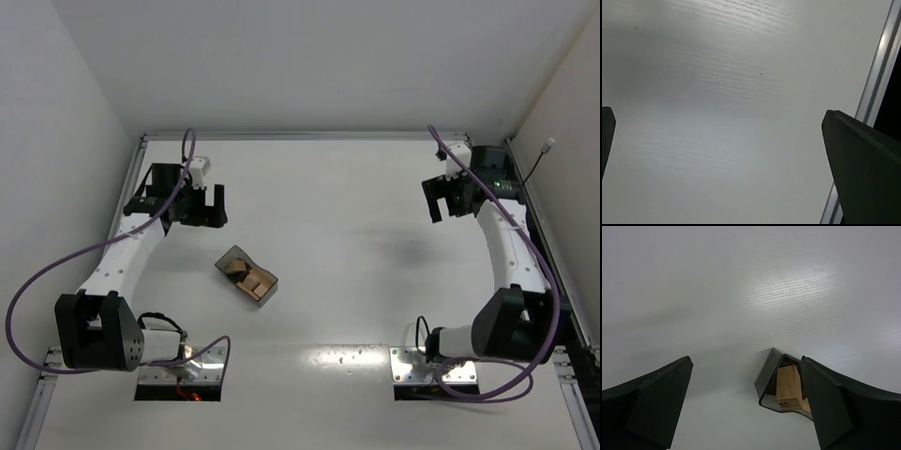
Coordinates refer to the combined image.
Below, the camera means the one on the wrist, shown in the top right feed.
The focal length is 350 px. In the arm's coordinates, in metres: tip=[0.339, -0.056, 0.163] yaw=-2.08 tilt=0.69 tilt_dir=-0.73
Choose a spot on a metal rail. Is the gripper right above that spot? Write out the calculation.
Metal rail: at (898, 27)
Going straight down, the gripper lands at: (682, 54)
Gap right in the image ≈ 0.222 m
Gap up in the image ≈ 0.022 m
Image right, in the arm's axes = (cos(yaw), sin(yaw)) = (cos(-2.08), sin(-2.08)) = (-0.487, -0.873)
Image up, in the arm's axes = (-sin(yaw), cos(yaw)) = (0.873, -0.487)
Move = gap right × image right + gap up × image up = 0.222 × (-0.487, -0.873) + 0.022 × (0.873, -0.487) = (-0.089, -0.205) m
Target = tip + move = (0.339, -0.056) + (-0.089, -0.205) = (0.250, -0.261) m
Distance to move = √((-0.089)² + (-0.205)²) = 0.223 m
Lined up (within 0.02 m)? 0.223 ≥ 0.02, so no
